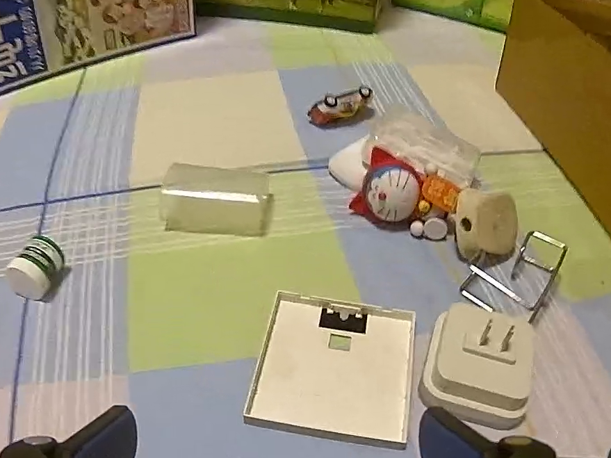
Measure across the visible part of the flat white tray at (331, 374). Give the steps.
True size ~ 8.8 cm
Edges: (259, 357), (411, 381)
Size in the image = sqrt((411 - 259)**2 + (381 - 357)**2) = 154 px
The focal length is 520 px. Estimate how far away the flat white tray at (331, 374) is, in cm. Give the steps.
Distance = focal length * true size / size in the image = 520 * 8.8 / 154 = 29.7 cm
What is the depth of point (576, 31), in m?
0.346
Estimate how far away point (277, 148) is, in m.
0.429
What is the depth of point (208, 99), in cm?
48.3
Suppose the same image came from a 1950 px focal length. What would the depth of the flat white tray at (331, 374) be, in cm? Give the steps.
Distance = focal length * true size / size in the image = 1950 * 8.8 / 154 = 111.4 cm
